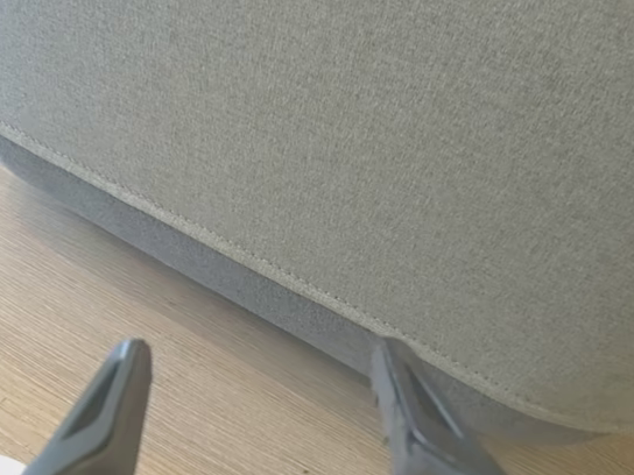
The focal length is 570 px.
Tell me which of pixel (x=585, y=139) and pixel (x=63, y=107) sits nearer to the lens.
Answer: It's pixel (x=585, y=139).
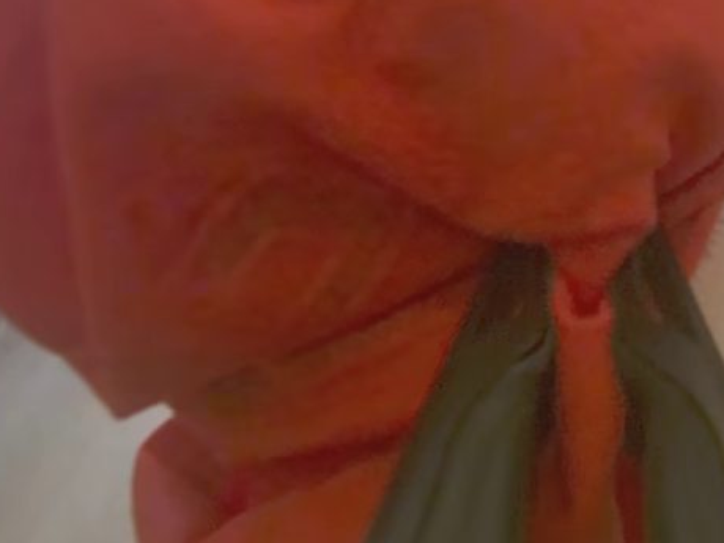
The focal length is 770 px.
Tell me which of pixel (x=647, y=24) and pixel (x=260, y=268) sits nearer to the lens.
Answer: It's pixel (x=647, y=24).
